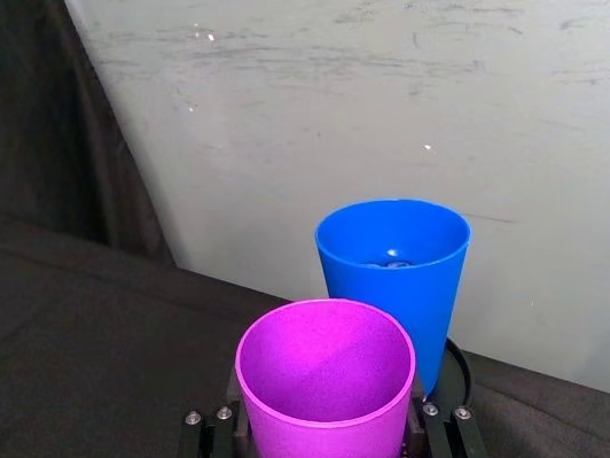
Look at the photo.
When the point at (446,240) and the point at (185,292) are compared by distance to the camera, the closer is the point at (446,240).
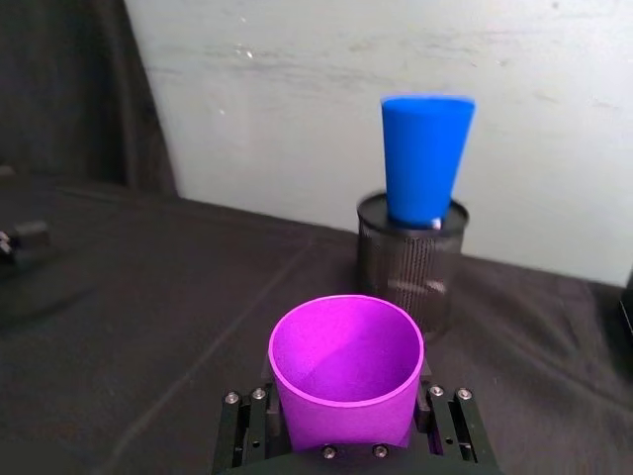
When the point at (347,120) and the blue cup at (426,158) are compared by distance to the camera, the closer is the blue cup at (426,158).
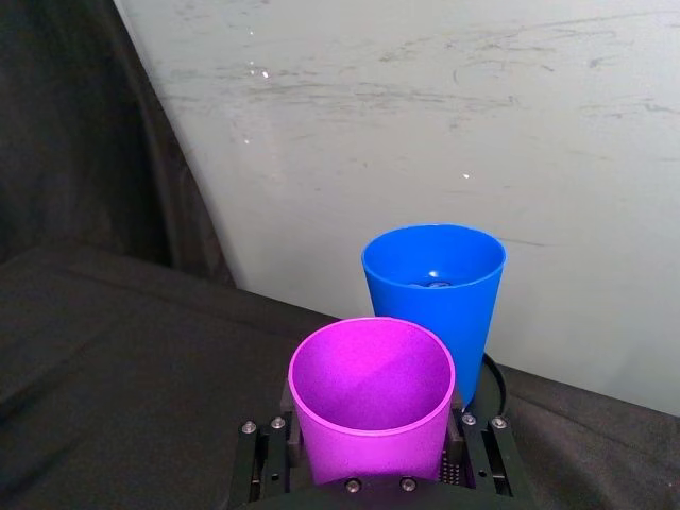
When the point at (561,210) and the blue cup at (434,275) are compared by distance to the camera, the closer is the blue cup at (434,275).
